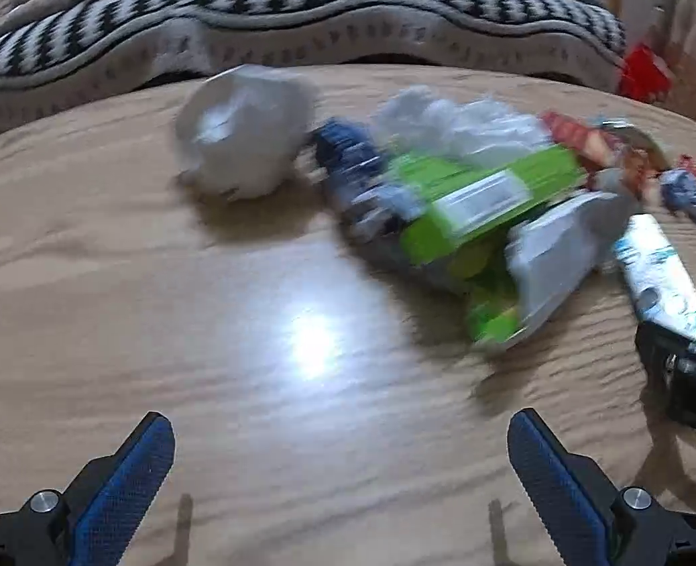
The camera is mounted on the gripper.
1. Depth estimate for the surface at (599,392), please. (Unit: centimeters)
~15.0 centimeters.
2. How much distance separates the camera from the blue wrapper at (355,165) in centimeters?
~19.0 centimeters.
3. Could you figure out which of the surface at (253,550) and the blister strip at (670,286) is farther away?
The blister strip at (670,286).
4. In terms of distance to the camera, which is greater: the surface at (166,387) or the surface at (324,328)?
The surface at (324,328).
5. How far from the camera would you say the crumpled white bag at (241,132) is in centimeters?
~17.7 centimeters.
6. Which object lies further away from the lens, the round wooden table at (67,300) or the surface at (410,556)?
The round wooden table at (67,300).
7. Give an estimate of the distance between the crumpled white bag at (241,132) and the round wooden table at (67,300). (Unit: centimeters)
~11.8 centimeters.
